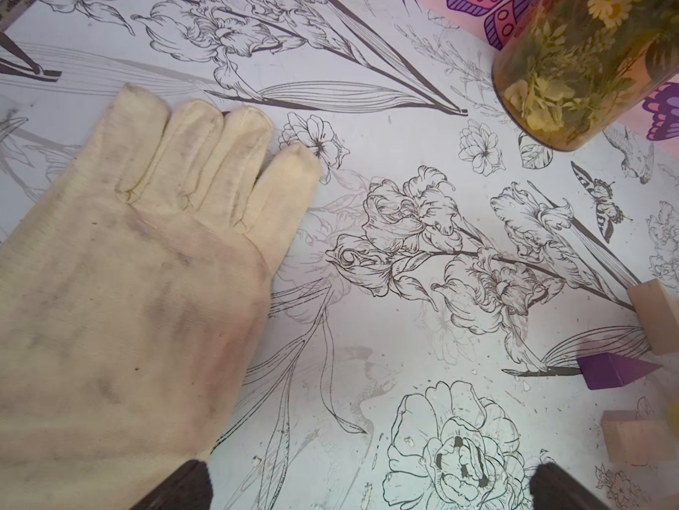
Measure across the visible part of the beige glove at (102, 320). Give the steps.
True span ~ 14.5 cm
Edges: (5, 243), (228, 420)
Apparent span = sqrt((228 - 5)**2 + (420 - 243)**2) = 285 px
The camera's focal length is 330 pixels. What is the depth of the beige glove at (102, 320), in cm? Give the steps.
Depth = focal length * true span / apparent span = 330 * 14.5 / 285 = 16.8 cm
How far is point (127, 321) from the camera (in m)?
0.179
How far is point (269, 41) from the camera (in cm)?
29.0
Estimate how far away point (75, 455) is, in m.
0.154
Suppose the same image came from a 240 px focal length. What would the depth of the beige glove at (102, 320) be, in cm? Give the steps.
Depth = focal length * true span / apparent span = 240 * 14.5 / 285 = 12.2 cm
